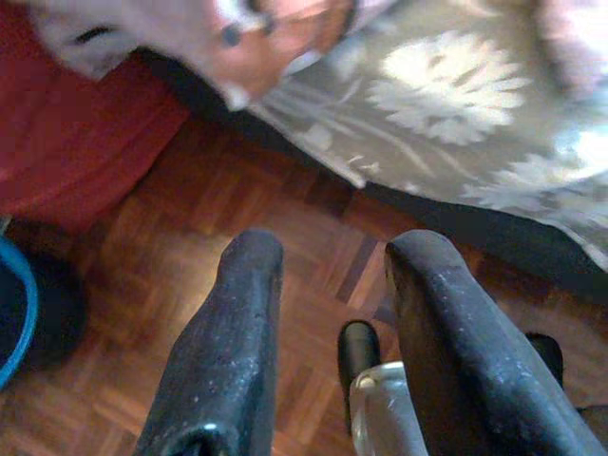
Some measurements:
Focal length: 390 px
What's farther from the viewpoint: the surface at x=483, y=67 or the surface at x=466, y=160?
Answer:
The surface at x=466, y=160.
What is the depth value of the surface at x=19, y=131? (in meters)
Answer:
0.450 m.
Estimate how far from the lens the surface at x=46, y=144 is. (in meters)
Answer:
0.494 m.
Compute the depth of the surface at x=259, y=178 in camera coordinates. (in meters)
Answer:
0.723 m.
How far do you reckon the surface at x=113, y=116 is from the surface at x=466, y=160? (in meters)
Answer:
0.507 m.
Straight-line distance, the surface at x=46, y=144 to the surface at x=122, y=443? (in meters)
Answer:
0.546 m.
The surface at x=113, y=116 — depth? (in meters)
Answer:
0.570 m.
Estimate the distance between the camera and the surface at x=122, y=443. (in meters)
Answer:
0.702 m.
